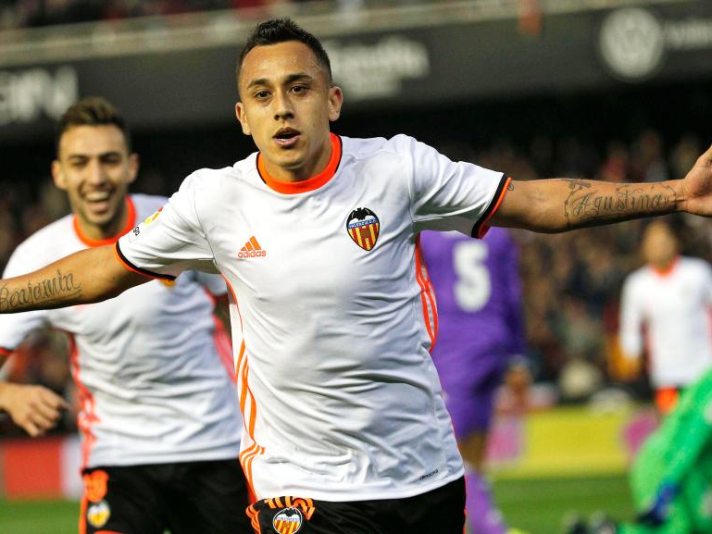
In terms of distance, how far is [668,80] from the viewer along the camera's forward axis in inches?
1582

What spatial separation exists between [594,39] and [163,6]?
7476 mm

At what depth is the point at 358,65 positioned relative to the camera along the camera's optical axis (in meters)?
41.0

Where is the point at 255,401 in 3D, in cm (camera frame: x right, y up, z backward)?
(-34, -45, -919)

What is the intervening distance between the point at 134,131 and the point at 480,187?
39.9 meters

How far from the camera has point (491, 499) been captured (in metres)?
16.1

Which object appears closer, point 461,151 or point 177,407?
point 177,407

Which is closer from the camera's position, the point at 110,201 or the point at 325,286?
the point at 325,286

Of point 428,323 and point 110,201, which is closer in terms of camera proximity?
point 428,323

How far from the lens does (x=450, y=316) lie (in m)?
16.8

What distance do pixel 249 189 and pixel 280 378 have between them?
2.04ft

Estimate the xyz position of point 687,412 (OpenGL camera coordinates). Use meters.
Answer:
(2.08, -0.91, -17.40)

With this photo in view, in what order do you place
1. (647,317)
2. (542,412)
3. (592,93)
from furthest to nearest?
(592,93) > (542,412) > (647,317)

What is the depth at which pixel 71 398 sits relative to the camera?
37589 millimetres

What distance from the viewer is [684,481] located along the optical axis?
17.1m

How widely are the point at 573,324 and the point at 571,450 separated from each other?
3698mm

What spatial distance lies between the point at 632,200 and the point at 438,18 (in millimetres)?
32051

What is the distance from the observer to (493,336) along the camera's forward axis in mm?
16712

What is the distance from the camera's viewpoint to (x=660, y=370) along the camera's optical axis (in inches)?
980

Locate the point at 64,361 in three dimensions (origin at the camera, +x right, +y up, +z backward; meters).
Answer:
(-4.06, -1.31, -38.40)

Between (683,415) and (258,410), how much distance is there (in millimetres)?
8554

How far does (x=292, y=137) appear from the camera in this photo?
28.1ft

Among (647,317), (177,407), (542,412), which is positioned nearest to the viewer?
(177,407)
